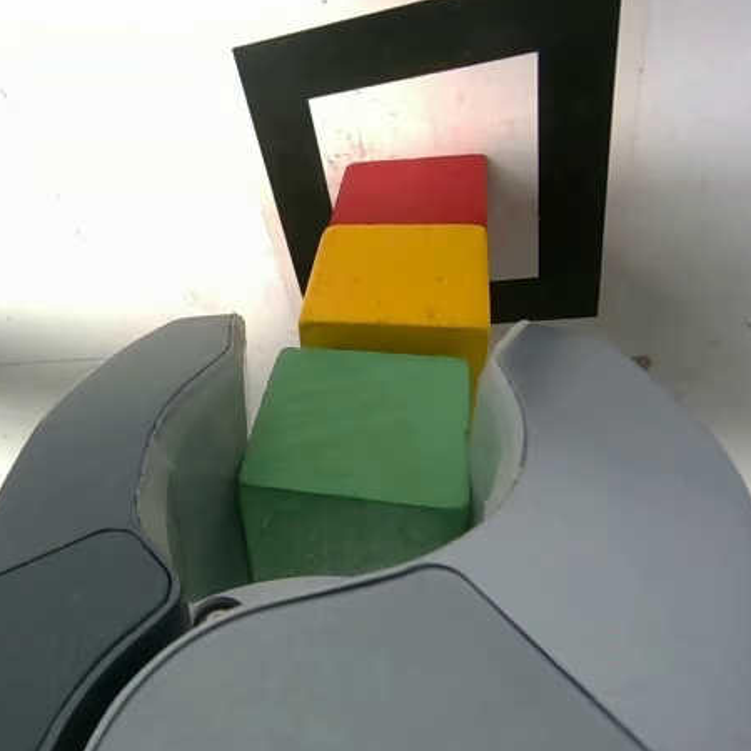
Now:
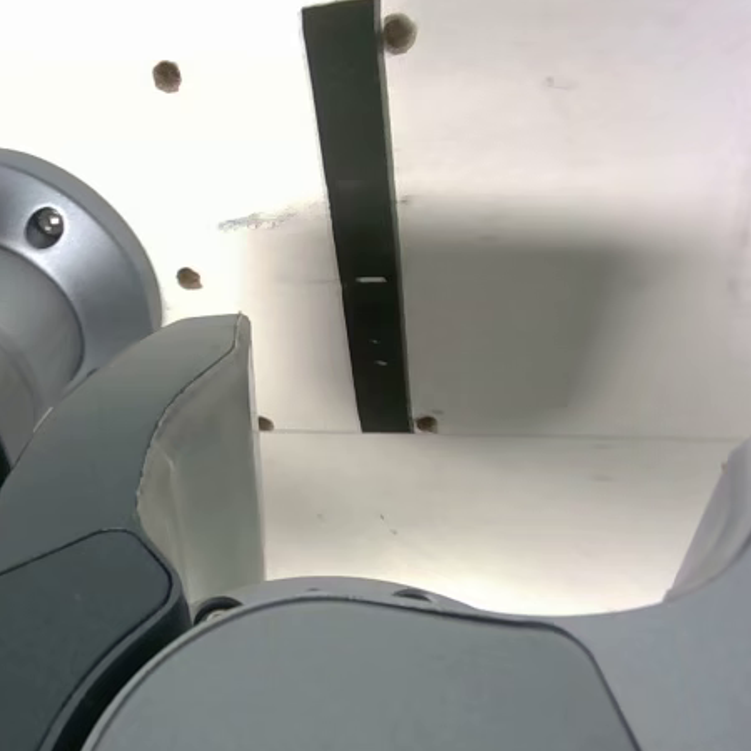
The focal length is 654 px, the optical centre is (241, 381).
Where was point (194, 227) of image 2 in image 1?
out of view
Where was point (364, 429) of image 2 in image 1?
out of view
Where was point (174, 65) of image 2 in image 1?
out of view
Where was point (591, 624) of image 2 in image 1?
on the gripper
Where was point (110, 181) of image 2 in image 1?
out of view
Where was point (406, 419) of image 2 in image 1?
out of view
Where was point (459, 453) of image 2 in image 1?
[15, 379]
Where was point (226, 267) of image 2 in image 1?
out of view
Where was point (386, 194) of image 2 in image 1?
out of view
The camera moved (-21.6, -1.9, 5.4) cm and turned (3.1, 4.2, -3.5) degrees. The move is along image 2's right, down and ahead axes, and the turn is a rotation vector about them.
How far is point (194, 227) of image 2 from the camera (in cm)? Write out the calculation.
In image 1: out of view, so can't triangulate
Depth by eye ≈ 21.4 cm
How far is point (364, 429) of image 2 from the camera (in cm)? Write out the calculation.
In image 1: out of view, so can't triangulate
Depth by eye ≈ 25.4 cm
